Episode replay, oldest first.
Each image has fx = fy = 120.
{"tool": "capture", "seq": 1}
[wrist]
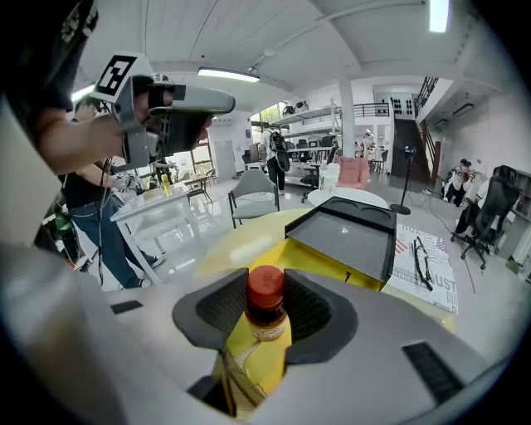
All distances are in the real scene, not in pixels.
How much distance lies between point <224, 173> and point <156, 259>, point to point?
Approx. 5.04 m
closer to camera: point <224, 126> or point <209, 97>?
Point <209, 97>
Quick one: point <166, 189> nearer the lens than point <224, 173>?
Yes
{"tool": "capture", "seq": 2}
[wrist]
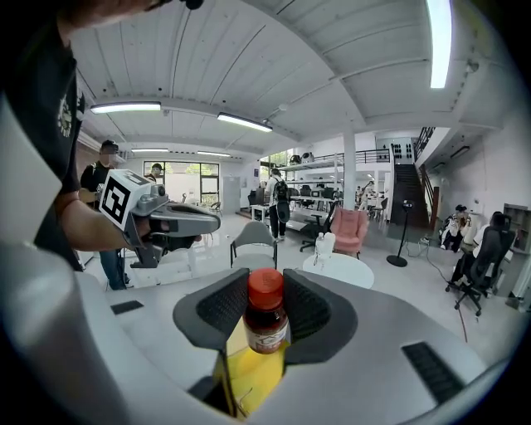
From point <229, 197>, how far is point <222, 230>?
Approx. 2.29 m
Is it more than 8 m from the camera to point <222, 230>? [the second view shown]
No
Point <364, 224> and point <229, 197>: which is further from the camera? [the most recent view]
Point <229, 197>
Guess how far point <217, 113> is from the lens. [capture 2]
Approx. 2.07 m
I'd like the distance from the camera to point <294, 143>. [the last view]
Approx. 3.68 m
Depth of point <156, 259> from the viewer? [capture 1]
Approx. 1.27 m
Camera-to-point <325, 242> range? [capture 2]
Approx. 0.88 m
